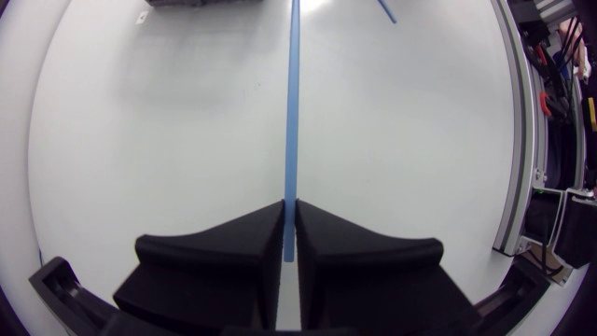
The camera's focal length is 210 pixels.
The depth of point (x=250, y=207) is 7 in.
The 3D distance between point (x=231, y=25) and point (x=344, y=73) comes to 4 in.
The z-distance from the camera to point (x=193, y=39) is 7 in.
From where the picture was taken, point (x=366, y=46) is about 7 in away.
Looking through the camera, point (x=344, y=73) is about 7 in away.
The picture puts point (x=212, y=190) at a depth of 7 in.
